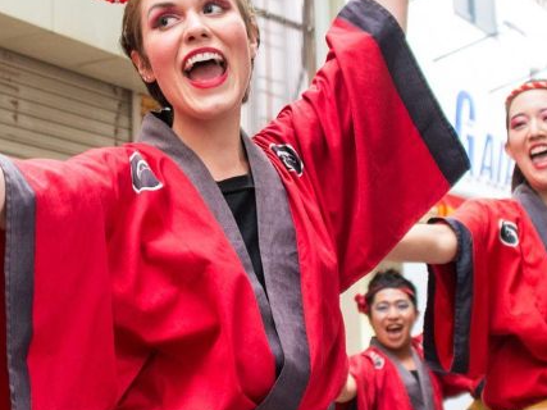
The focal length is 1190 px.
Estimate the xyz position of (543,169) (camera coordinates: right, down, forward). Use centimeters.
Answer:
(86, -11, 374)

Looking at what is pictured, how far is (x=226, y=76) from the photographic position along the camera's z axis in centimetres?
232

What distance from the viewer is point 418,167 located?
251 cm

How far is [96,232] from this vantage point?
200cm

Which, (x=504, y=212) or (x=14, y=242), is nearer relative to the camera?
(x=14, y=242)

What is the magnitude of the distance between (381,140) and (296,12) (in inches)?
278

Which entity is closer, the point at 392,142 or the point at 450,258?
the point at 392,142

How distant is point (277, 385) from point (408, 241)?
51.5 inches

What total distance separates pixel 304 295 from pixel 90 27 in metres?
5.05

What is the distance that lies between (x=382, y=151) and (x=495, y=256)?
121cm

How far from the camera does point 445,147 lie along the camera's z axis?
2524 mm

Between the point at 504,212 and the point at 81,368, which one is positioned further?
the point at 504,212

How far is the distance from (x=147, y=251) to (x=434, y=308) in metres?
1.70

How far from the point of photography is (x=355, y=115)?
247cm

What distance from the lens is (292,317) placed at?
2.11 m

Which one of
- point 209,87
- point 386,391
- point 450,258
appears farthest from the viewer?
point 386,391

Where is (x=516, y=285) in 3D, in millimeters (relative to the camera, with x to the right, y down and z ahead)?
(734, 242, 3554)

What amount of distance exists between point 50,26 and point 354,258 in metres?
4.58

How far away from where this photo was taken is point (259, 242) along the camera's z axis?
7.18ft

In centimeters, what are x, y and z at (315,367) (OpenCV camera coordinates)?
(8, 29, 212)

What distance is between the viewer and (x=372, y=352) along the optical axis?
6290 mm

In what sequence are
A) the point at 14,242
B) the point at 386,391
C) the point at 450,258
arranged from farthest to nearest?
the point at 386,391 → the point at 450,258 → the point at 14,242

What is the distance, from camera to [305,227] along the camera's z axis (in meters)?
2.28
